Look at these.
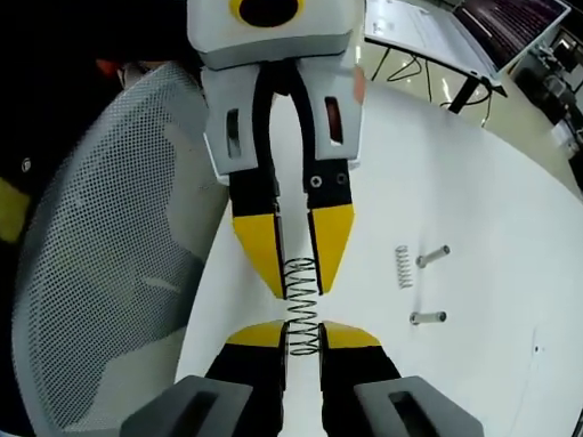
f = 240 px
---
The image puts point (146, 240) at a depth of 224 millimeters.
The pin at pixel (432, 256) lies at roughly 248 millimeters from the camera.
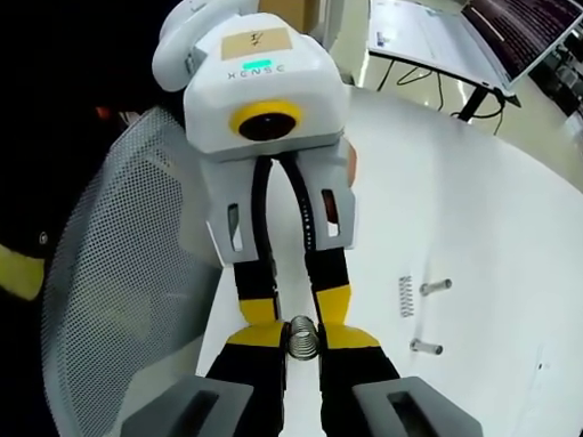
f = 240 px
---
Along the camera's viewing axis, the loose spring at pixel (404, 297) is 272 millimeters out.
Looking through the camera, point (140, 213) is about 213 millimeters away.
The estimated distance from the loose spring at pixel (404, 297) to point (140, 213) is 321 millimeters.
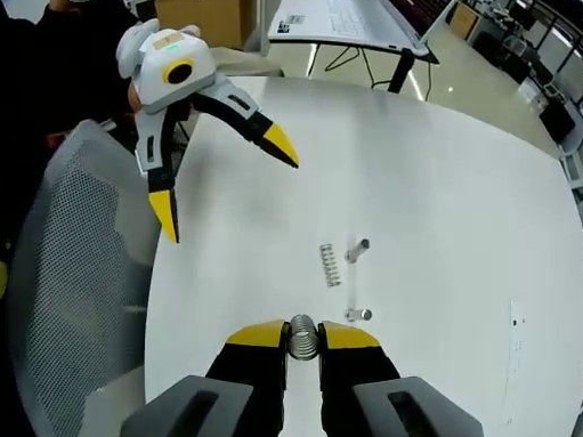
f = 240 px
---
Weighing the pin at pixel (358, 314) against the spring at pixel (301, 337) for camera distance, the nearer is the spring.
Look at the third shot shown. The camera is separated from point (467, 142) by 410 millimeters.
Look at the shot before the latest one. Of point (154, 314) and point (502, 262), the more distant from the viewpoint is point (502, 262).
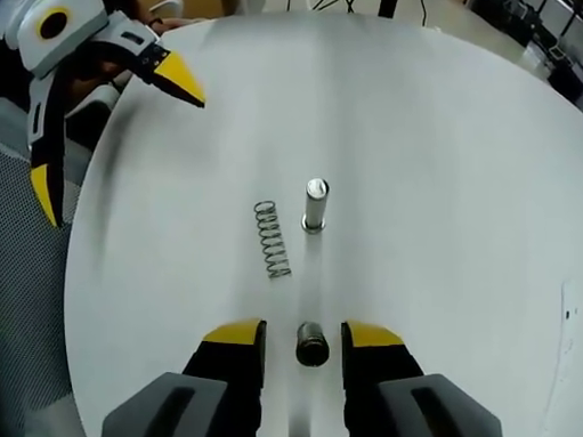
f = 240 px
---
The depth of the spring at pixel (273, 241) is 173 millimeters.
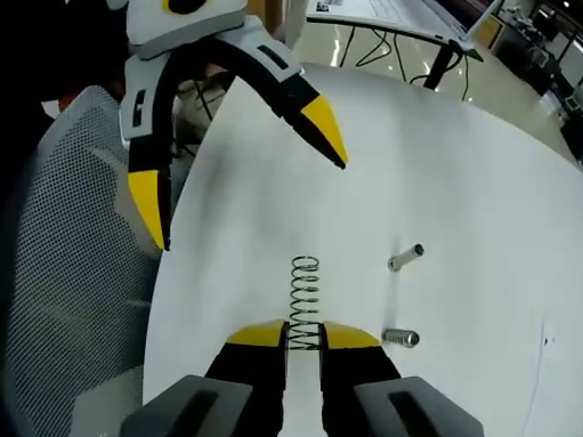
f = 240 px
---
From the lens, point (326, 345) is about 86 millimeters away.
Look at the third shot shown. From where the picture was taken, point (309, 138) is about 377 millimeters away.
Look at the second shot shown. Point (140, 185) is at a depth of 207 millimeters.
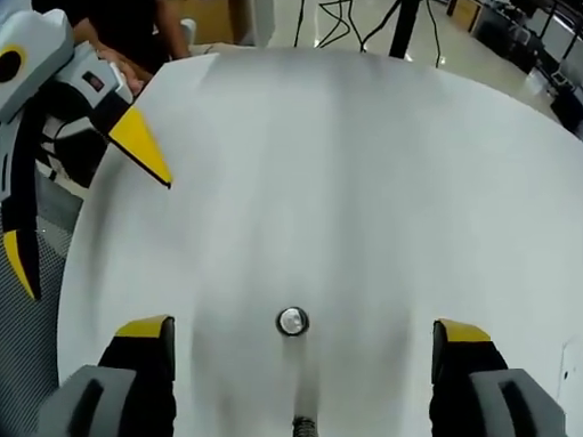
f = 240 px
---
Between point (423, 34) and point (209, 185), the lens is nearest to point (209, 185).
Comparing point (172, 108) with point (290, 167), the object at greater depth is point (172, 108).
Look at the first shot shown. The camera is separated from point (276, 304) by 255 millimeters.
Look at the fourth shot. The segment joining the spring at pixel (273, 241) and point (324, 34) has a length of 288 millimeters.
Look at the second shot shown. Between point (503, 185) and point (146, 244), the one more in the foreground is point (146, 244).
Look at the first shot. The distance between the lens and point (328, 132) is 115 millimeters.
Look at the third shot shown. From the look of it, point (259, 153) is 362 millimeters from the camera.
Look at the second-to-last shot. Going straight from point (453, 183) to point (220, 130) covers 348 millimeters.
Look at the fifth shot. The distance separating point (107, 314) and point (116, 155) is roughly 178 millimeters.
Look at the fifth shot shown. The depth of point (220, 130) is 323 millimeters.
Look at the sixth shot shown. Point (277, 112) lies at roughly 238 millimeters from the camera.
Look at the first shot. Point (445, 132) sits 387 millimeters from the camera.
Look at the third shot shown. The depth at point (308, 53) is 1770 millimeters.
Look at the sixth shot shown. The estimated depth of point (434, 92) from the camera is 261 millimeters.
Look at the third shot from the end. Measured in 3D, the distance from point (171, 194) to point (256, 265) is 97 millimeters.
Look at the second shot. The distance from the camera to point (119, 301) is 195 millimeters.
